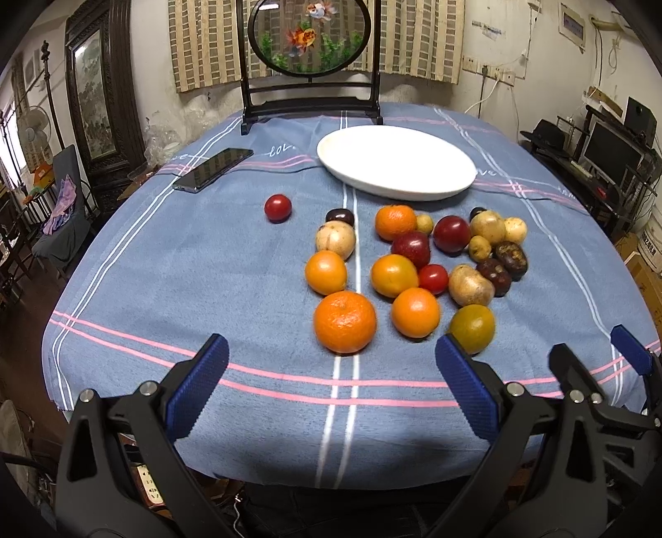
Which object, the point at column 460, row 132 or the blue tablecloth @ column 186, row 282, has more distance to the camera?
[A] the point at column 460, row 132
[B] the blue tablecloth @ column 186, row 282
A
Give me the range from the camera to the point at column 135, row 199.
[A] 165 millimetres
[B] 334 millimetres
B
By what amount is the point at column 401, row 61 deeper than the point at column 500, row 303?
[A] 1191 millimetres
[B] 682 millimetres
B
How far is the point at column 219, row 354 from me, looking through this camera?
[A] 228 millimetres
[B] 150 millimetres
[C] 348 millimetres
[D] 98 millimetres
D
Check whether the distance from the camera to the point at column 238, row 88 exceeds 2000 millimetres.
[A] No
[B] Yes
A
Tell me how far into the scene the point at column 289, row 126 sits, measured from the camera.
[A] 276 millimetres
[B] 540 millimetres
B
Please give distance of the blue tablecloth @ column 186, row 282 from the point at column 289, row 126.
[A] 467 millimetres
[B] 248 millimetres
A
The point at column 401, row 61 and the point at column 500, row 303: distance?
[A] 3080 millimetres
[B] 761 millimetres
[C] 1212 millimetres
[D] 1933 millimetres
C
